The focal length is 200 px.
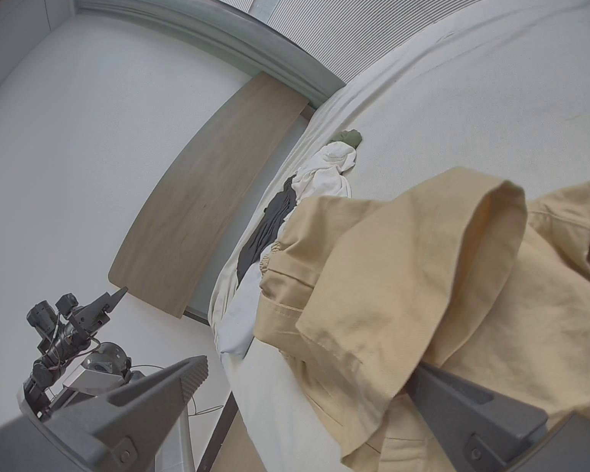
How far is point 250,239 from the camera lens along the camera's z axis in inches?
23.38

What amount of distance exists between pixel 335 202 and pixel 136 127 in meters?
1.209

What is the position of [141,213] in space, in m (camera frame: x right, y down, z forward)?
(-0.700, -0.120, 0.776)

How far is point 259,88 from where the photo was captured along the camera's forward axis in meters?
1.102

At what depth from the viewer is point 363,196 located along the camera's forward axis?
304mm

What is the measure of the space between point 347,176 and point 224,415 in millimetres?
1407

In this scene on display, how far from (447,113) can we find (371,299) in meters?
0.309

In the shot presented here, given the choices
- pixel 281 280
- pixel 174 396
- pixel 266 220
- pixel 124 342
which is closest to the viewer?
pixel 174 396

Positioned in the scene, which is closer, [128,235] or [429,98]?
[429,98]

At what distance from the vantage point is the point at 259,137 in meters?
1.058

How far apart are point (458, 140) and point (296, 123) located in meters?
1.274

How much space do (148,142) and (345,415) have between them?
1264 mm

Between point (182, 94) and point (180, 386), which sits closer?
point (180, 386)

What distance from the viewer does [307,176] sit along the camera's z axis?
0.420m

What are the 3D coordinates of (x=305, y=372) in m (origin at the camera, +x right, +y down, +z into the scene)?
(0.011, 0.146, 0.184)

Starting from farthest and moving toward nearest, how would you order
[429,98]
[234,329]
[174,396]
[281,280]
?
[234,329], [429,98], [281,280], [174,396]

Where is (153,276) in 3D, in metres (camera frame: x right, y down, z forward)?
(-0.636, 0.164, 0.761)

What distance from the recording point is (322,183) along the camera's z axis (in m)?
0.370

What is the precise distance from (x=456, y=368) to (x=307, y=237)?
0.518ft

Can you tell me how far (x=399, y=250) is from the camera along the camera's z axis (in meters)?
0.095

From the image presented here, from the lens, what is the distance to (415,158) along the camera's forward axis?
23.9 centimetres

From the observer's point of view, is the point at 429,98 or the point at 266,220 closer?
the point at 429,98

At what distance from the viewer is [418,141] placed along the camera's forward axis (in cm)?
25.0
